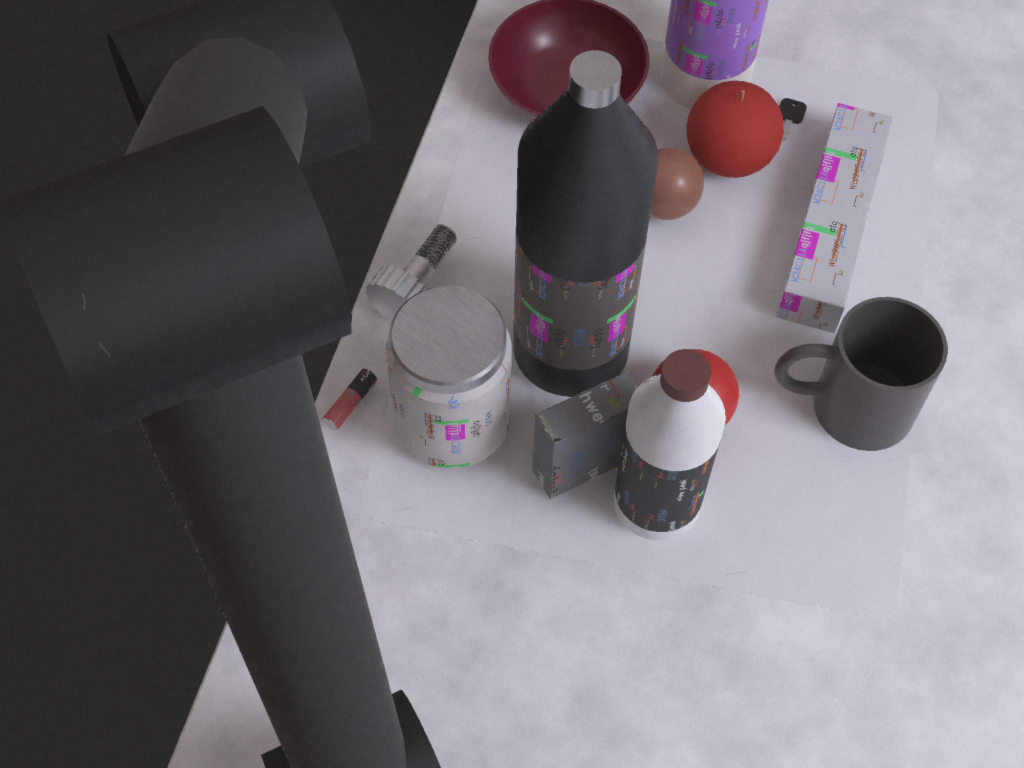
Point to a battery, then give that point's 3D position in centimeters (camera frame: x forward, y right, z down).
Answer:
(349, 399), at (109.1, -11.9, 1.1)

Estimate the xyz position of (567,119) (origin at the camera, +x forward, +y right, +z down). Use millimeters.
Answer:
(881, 33, -156)

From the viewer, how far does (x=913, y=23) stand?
1.295 meters

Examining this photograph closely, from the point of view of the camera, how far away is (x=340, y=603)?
0.645 meters

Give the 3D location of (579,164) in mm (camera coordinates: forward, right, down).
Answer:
(890, 40, -131)

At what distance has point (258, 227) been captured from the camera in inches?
18.05

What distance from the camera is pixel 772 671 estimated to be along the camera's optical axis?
1.007 metres

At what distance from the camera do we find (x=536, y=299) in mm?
1013

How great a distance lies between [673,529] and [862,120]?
15.23 inches

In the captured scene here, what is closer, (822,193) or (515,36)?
(822,193)

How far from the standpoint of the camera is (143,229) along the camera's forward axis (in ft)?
1.481

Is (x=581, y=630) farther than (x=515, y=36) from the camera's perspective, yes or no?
No

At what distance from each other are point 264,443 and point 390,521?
20.96 inches

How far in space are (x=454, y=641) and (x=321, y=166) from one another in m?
1.101

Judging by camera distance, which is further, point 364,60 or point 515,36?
point 364,60

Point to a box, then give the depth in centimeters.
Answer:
(835,219), 114.5 centimeters

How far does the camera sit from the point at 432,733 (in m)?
0.984

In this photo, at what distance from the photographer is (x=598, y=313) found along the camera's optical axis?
101.0cm

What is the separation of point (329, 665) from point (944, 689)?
19.85 inches
